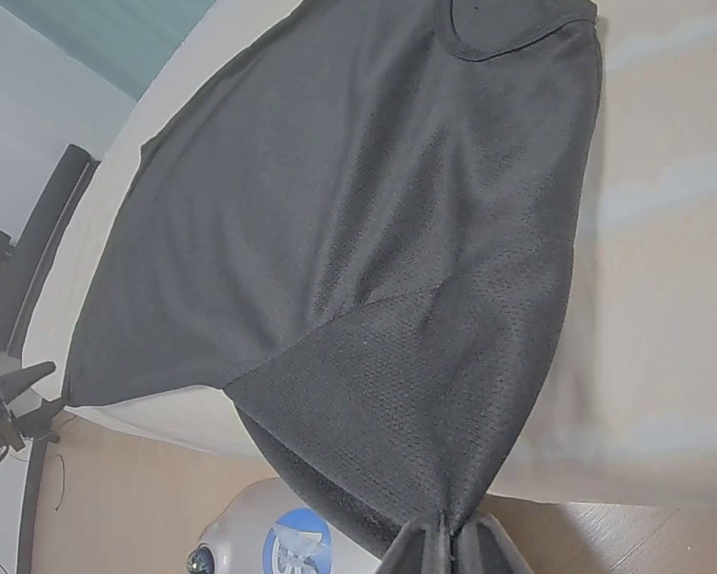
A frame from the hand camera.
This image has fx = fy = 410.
<question>How far is the spot at pixel (476, 430) located from the spot at pixel (585, 444)? Give it in inches.</question>
<answer>1.7</answer>
<question>How far is the spot at pixel (682, 219) located from the spot at pixel (433, 94)? Give it in inches.</question>
<answer>5.6</answer>
<question>How far is the spot at pixel (476, 208) located from the spot at pixel (542, 183)? Give it in inches.</question>
<answer>1.0</answer>
<question>Find which of the spot at pixel (144, 13) and the spot at pixel (542, 183) lies farther from the camera.</question>
<answer>spot at pixel (144, 13)</answer>
<question>Say the depth of the spot at pixel (476, 208). Give it in inches.</question>
<answer>5.6</answer>
<question>Distance of the spot at pixel (476, 430) from the lens? Give it in inches.</question>
<answer>3.9</answer>
